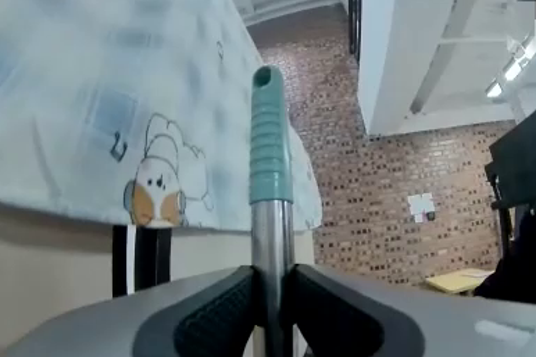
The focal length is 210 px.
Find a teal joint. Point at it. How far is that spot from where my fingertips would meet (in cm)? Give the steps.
Where the fingertips would meet: at (288, 258), depth ≈ 11.0 cm
Teal joint: at (268, 140), depth ≈ 11.4 cm
Ahead = object depth − fingertip depth = 11.4 − 11.0 = 0.4 cm
Right of the fingertips ≈ -1.1 cm
Down from the fingertips ≈ -6.5 cm
Distance = √(ahead² + right² + down²) = √(0.4² + (-1.1)² + (-6.5)²) = 6.6 cm
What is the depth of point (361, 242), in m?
2.20
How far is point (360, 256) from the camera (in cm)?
215.8
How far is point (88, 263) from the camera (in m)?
0.10
